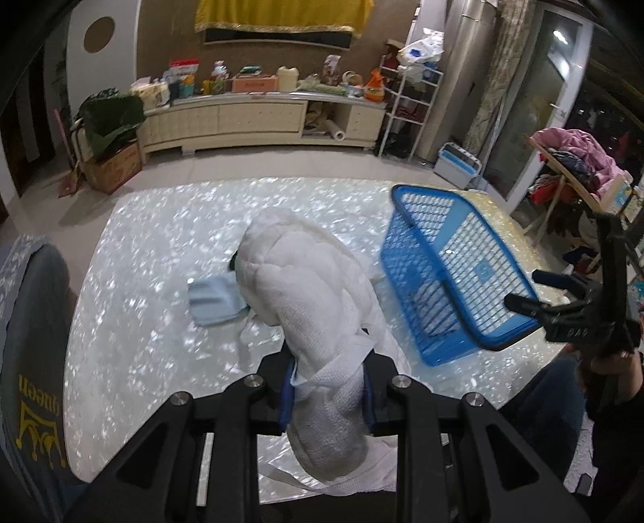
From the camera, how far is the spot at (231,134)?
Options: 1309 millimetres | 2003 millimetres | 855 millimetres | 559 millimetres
1309 millimetres
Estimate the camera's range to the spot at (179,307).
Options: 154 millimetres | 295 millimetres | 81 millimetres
295 millimetres
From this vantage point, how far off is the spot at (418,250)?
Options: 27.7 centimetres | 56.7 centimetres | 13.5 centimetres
27.7 centimetres
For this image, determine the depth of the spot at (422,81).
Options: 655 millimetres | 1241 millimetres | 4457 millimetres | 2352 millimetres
1241 millimetres
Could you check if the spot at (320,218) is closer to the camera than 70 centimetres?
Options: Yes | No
Yes
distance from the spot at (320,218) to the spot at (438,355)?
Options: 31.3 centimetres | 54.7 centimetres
31.3 centimetres
